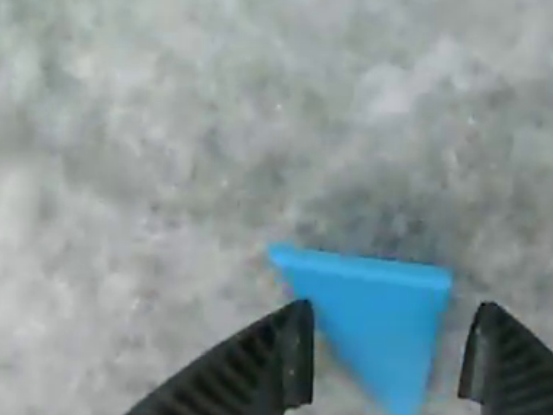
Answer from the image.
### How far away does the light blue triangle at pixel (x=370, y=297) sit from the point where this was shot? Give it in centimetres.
11.9 centimetres

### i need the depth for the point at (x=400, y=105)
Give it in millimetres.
119 millimetres

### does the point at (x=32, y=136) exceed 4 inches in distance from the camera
yes

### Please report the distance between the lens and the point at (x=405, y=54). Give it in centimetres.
11.7 centimetres

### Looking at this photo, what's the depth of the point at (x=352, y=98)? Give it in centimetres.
11.9 centimetres

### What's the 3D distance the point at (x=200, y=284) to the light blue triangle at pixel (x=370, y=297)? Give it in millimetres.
33 millimetres

